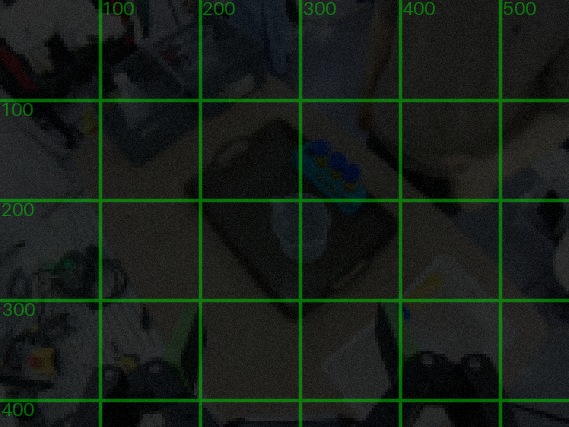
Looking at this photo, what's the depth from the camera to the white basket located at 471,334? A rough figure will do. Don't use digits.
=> Fifty-two centimetres.
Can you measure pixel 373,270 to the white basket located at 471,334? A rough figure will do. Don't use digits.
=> Twenty-three centimetres.
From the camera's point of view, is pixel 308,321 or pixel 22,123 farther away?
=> Pixel 22,123.
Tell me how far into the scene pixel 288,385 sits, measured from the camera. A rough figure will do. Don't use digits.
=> Fifty-three centimetres.
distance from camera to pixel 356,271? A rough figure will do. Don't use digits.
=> Fifty-nine centimetres.
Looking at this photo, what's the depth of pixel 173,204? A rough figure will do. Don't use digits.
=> Seventy-one centimetres.
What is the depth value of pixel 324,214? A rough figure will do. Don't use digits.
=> Fifty-five centimetres.
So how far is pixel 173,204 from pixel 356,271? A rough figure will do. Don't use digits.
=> Forty-three centimetres.
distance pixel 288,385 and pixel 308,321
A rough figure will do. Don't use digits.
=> Twelve centimetres.
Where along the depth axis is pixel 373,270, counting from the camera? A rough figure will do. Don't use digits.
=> Sixty centimetres.
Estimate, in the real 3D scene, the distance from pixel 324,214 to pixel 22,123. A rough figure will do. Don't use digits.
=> Two hundred thirteen centimetres.
